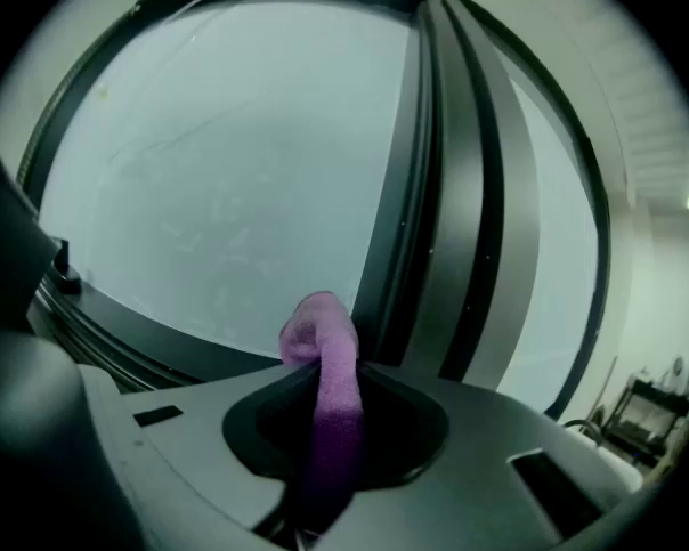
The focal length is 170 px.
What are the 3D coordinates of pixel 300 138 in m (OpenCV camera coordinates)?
(-0.042, -0.130, 0.136)

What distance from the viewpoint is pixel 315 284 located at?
15.2 cm

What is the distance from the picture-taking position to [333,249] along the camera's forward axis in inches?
6.00

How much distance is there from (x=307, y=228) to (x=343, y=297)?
0.070m

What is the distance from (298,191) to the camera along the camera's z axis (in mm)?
141

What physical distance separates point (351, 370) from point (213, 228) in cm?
16.1

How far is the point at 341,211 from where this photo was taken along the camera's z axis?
0.150m

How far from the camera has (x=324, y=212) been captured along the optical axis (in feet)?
0.484

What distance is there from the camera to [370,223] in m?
0.153

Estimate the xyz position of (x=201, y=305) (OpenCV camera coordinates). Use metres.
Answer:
(-0.137, 0.028, 0.137)

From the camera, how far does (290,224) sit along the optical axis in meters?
0.144

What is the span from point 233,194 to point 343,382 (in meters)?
0.173

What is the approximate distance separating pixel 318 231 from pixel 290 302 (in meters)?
0.069

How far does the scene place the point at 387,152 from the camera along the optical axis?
0.150m

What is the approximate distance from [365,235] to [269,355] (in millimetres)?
146

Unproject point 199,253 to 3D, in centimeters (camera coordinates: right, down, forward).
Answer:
(-13.4, -2.0, 13.1)

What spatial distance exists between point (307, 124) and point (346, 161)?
2.20 inches

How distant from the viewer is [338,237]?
152 millimetres
